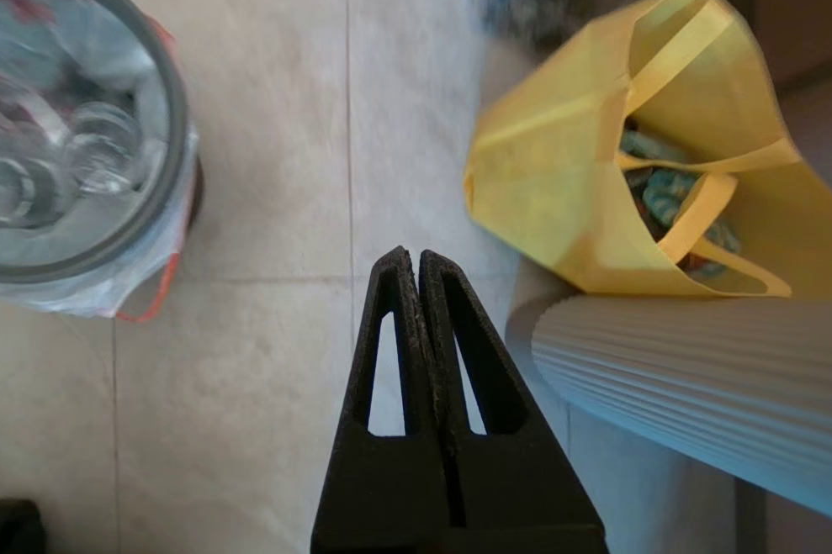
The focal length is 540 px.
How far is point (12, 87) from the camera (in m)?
0.485
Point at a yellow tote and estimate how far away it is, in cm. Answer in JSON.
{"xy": [661, 65], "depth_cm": 44.8}
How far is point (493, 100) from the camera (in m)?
0.733
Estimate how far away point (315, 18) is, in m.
0.699
